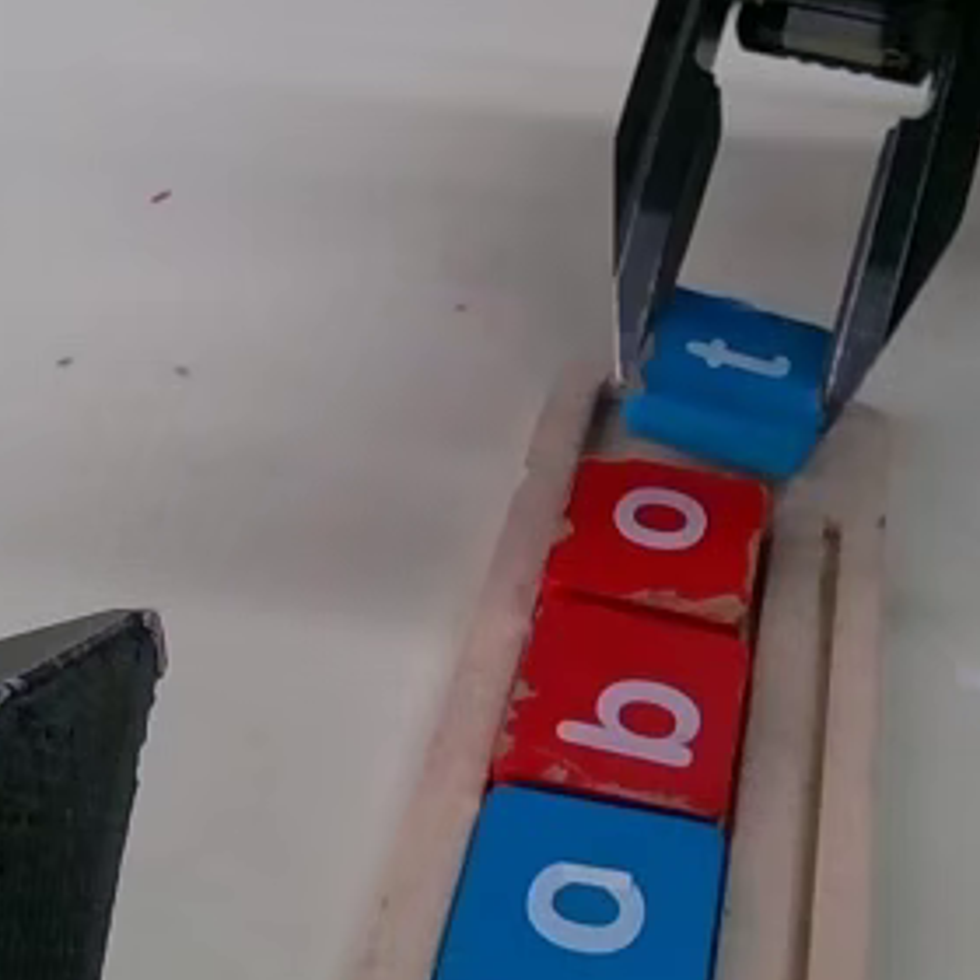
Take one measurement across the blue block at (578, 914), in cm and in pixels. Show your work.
Actual size ≈ 3.1 cm
Opposite edges: (458, 892), (713, 940)
Size in the image = sqrt((713 - 458)^2 + (940 - 892)^2) = 259 px
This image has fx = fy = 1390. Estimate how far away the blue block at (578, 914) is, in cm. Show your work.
Depth = focal length * actual size / size in the image = 1390 * 3.1 / 259 = 16.6 cm
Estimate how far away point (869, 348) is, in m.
0.22
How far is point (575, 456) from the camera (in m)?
0.23
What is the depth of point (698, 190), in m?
0.24
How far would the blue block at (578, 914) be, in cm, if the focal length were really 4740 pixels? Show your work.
Depth = focal length * actual size / size in the image = 4740 * 3.1 / 259 = 56.7 cm
